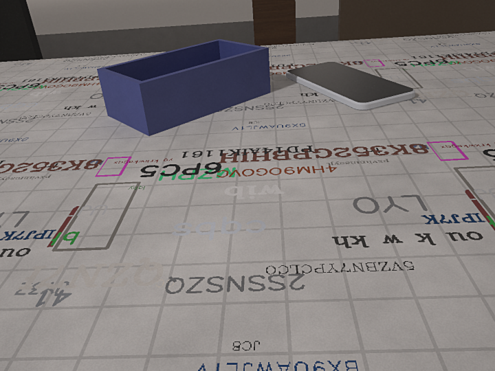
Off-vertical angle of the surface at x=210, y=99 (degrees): 0
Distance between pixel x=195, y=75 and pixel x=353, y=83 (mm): 179
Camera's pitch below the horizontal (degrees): 29
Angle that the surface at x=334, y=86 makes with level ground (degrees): 0
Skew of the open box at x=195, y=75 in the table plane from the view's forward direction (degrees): 51
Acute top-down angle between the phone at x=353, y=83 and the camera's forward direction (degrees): 23
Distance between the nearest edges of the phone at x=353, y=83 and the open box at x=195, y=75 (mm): 42
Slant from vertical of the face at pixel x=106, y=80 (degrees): 0
